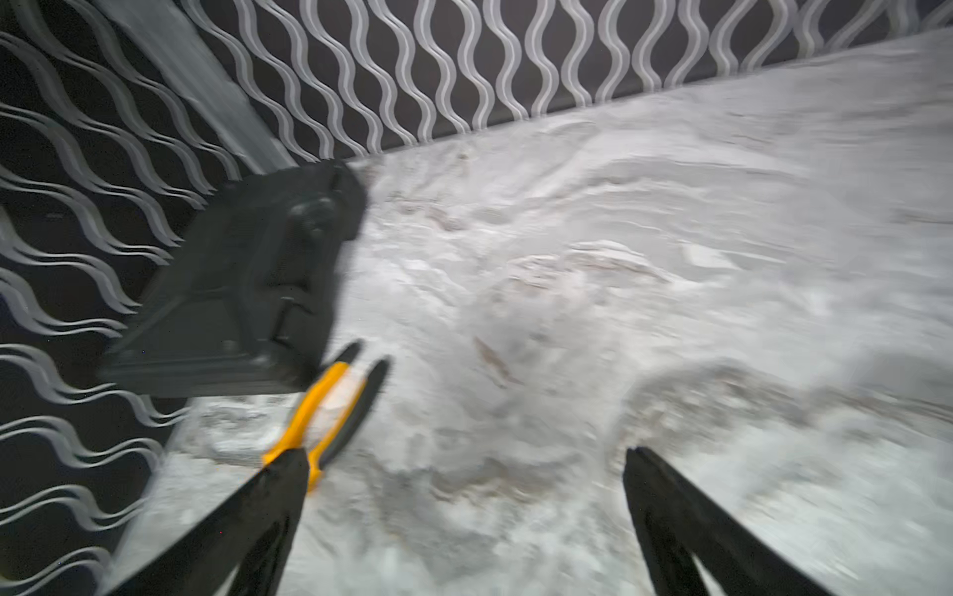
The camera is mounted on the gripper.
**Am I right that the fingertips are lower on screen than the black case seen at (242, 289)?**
Yes.

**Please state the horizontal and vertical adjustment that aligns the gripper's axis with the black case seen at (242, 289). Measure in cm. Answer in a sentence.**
Shift 19.4 cm left and 4.7 cm down.

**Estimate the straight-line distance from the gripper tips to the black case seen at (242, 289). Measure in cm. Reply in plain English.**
Distance from the fingertips to the black case seen at (242, 289): 27.6 cm.

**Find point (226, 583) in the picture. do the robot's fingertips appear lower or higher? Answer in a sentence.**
In the picture, the robot's fingertips appear higher than point (226, 583).

